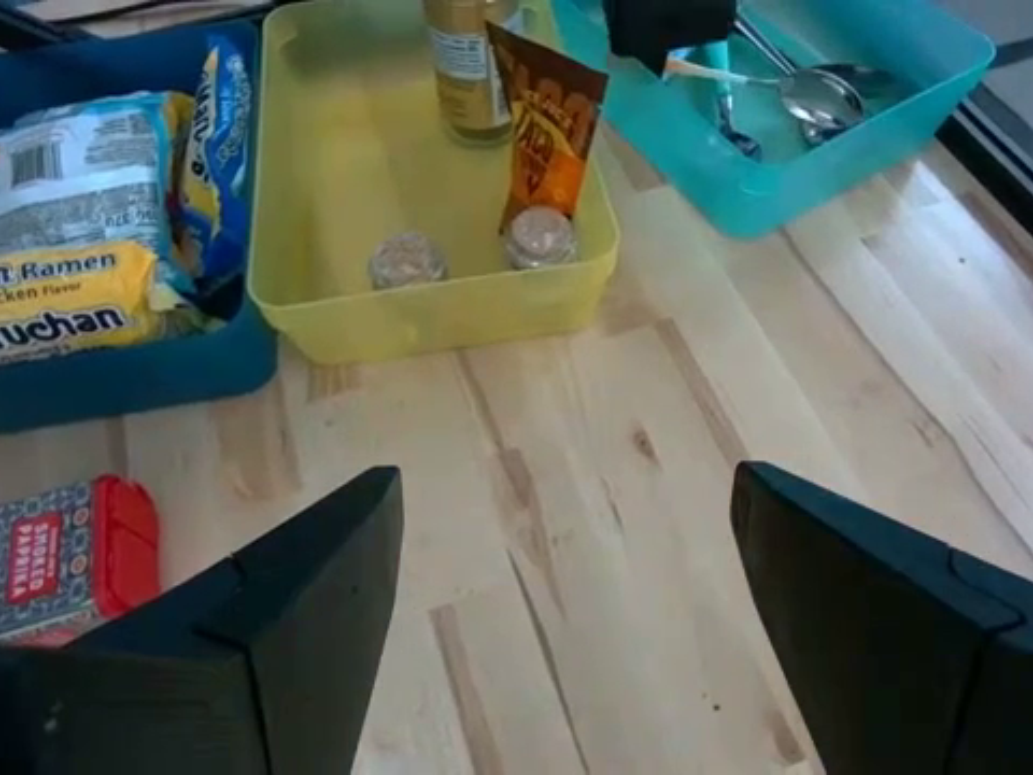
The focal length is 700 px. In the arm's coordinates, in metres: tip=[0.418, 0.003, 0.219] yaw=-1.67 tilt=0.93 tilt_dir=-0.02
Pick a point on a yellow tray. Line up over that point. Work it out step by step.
Yellow tray: pixel (328, 194)
Where the gripper would land: (596, 704)
Offset right in the picture ≈ -0.160 m
Offset up in the picture ≈ 0.307 m
Picture right, in the arm's axes = (cos(yaw), sin(yaw)) = (cos(-1.67), sin(-1.67)) = (-0.099, -0.995)
Picture up, in the arm's axes = (-sin(yaw), cos(yaw)) = (0.995, -0.099)
Move = offset right × picture right + offset up × picture up = -0.160 × (-0.099, -0.995) + 0.307 × (0.995, -0.099) = (0.321, 0.129) m
Target = tip + move = (0.418, 0.003) + (0.321, 0.129) = (0.739, 0.132) m
Length of the move = √(0.321² + 0.129²) = 0.346 m
Lined up before the move (within 0.02 m)? 0.346 ≥ 0.02, so no
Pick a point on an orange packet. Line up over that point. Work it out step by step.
Orange packet: pixel (547, 113)
Where the gripper would land: (596, 704)
Offset right in the picture ≈ -0.010 m
Offset up in the picture ≈ 0.260 m
Picture right, in the arm's axes = (cos(yaw), sin(yaw)) = (cos(-1.67), sin(-1.67)) = (-0.099, -0.995)
Picture up, in the arm's axes = (-sin(yaw), cos(yaw)) = (0.995, -0.099)
Move = offset right × picture right + offset up × picture up = -0.010 × (-0.099, -0.995) + 0.260 × (0.995, -0.099) = (0.260, -0.016) m
Target = tip + move = (0.418, 0.003) + (0.260, -0.016) = (0.678, -0.013) m
Length of the move = √(0.260² + (-0.016)²) = 0.260 m
Lined up before the move (within 0.02 m)? 0.260 ≥ 0.02, so no
